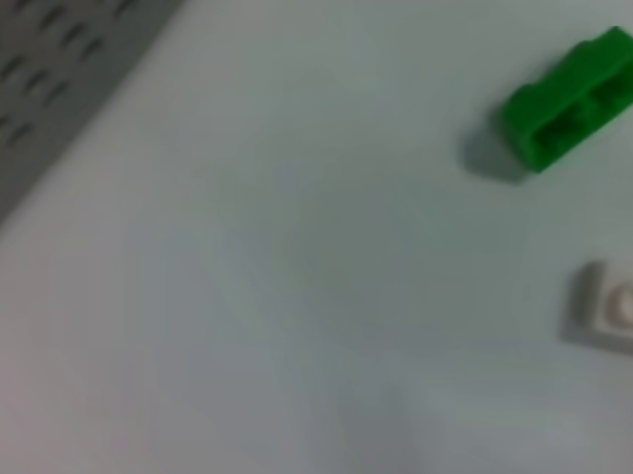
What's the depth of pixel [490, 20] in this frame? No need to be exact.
20 cm.
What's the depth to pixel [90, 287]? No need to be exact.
20 cm.
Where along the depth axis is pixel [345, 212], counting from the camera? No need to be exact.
20 cm.
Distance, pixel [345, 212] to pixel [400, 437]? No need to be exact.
5 cm.
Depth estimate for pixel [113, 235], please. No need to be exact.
20 cm.
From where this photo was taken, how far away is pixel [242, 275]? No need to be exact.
20 cm.
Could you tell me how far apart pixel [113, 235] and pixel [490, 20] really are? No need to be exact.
10 cm.
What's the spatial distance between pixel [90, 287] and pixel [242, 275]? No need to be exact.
3 cm.
